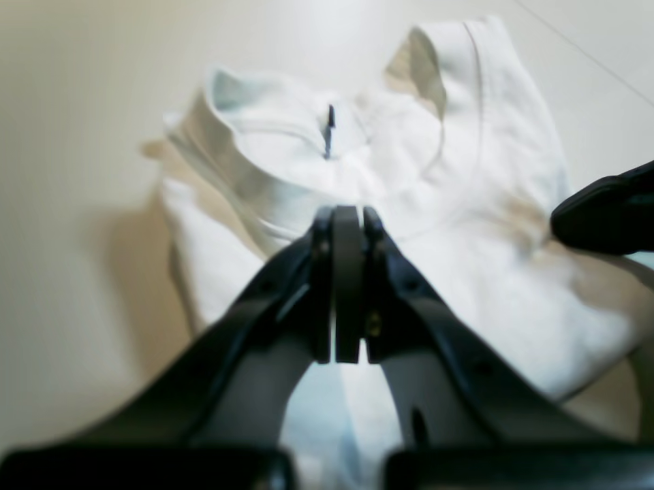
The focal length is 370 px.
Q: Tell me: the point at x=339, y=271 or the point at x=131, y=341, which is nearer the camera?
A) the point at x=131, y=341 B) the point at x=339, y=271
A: B) the point at x=339, y=271
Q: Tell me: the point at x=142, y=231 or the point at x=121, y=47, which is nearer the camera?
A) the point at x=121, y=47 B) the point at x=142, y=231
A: B) the point at x=142, y=231
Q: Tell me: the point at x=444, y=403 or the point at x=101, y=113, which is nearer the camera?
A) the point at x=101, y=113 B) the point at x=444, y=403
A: B) the point at x=444, y=403
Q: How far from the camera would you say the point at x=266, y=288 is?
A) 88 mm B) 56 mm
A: A) 88 mm
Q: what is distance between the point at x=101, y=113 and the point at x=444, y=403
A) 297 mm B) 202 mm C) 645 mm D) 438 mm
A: A) 297 mm
